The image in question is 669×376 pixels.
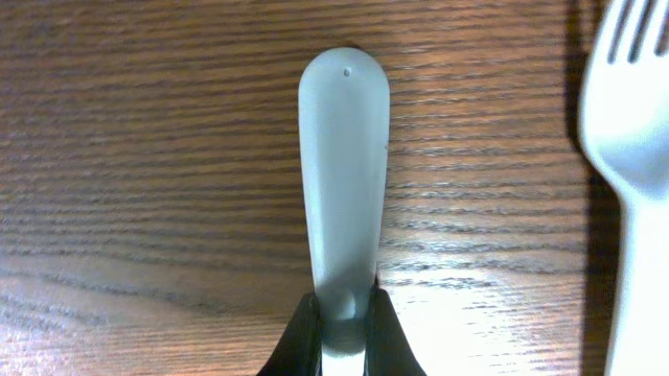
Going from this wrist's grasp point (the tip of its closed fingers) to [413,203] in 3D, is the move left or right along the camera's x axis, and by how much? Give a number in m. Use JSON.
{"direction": "right", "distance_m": 0.022}

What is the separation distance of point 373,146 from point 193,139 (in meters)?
0.046

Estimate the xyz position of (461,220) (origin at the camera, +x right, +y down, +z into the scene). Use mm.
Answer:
(36, 9, 94)

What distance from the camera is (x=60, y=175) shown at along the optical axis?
0.289 feet

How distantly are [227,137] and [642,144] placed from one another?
0.105 meters

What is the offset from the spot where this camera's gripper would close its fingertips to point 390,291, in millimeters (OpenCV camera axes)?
(17, -5, 2)

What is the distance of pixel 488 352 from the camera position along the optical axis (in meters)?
0.102

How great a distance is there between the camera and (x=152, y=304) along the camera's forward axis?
9.5 cm

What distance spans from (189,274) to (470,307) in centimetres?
8.1

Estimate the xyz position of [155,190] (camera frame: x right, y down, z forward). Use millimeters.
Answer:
(-47, 1, 90)

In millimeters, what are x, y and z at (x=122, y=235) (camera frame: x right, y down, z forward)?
(-57, 13, 92)

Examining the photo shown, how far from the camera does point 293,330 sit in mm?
71

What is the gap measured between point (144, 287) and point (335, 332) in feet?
0.179

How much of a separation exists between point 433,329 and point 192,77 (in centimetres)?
9.6

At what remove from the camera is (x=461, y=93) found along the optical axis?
3.44 inches

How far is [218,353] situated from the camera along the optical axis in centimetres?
9.9

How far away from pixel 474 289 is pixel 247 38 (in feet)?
0.302

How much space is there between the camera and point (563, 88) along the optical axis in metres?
0.088

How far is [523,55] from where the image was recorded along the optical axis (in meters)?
0.086

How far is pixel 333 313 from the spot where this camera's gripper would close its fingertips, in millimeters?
4

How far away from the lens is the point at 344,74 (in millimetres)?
79
